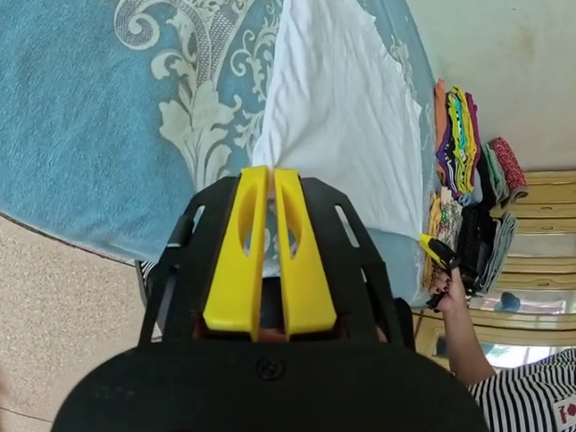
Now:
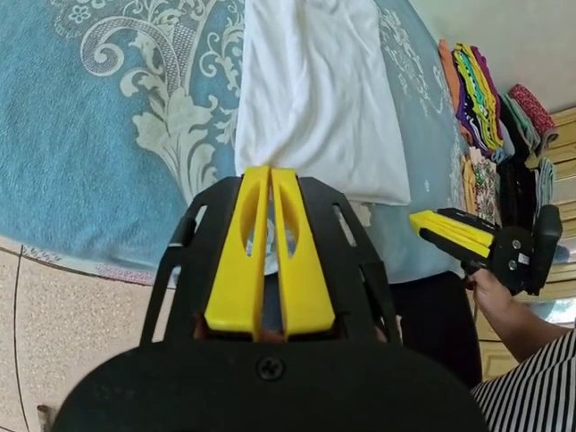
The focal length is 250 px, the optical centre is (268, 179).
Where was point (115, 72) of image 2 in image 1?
[148, 48]
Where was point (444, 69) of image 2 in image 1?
[435, 107]
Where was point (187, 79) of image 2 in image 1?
[217, 74]
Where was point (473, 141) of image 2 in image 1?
[446, 181]
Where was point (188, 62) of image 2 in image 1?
[221, 55]
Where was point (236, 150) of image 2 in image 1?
[253, 157]
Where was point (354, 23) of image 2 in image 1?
[371, 50]
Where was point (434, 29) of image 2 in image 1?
[436, 68]
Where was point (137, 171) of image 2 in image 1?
[155, 162]
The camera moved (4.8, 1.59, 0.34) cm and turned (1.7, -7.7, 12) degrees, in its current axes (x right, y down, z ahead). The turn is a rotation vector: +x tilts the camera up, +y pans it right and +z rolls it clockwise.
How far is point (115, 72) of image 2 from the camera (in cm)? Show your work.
Match in image 1: (148, 48)
Lens distortion: too large to triangulate
Estimated depth ≈ 20.7 cm
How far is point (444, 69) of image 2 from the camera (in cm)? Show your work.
Match in image 1: (435, 107)
Lens distortion: too large to triangulate
Estimated depth ≈ 111.4 cm
